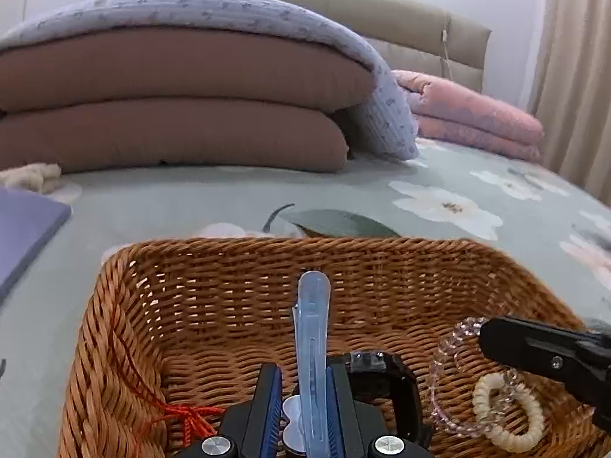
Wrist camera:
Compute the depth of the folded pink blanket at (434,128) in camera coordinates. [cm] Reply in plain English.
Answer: The photo places the folded pink blanket at (434,128) at a depth of 115.5 centimetres.
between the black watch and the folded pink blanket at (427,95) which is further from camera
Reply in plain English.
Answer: Comparing how far the black watch and the folded pink blanket at (427,95) are from the camera, the farther is the folded pink blanket.
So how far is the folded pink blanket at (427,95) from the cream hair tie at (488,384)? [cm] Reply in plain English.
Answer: The distance of the folded pink blanket at (427,95) from the cream hair tie at (488,384) is about 116.6 centimetres.
